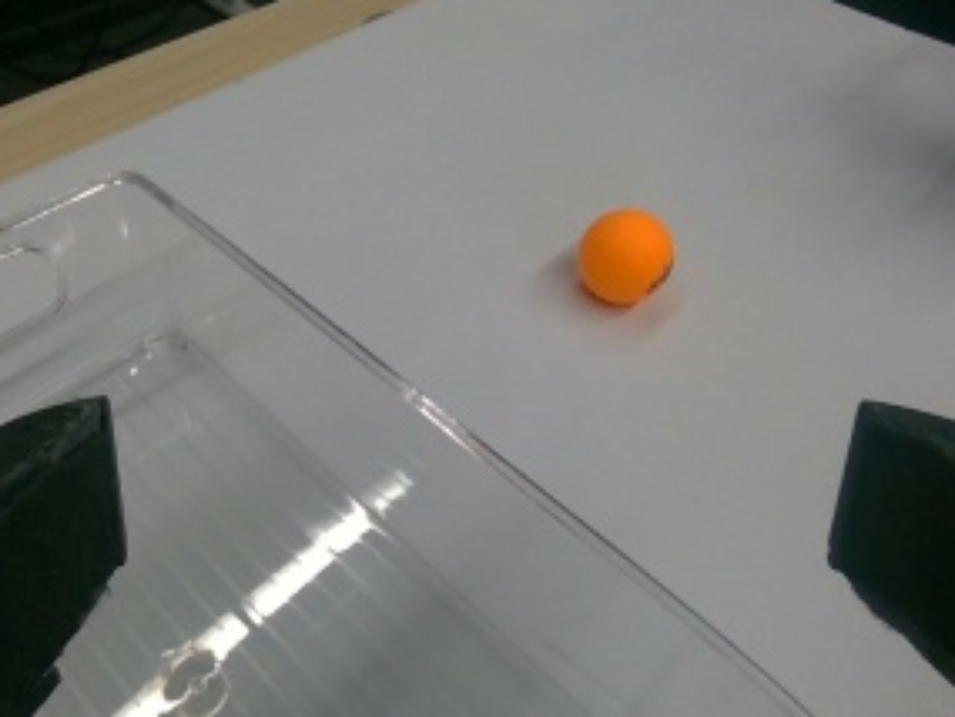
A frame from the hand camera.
<question>I'd like to know the width of the orange ball at 628,246.</question>
<answer>38 mm</answer>
<question>Do you think the orange ball at 628,246 or the tray at 370,618 is closer to the camera?</question>
<answer>the tray</answer>
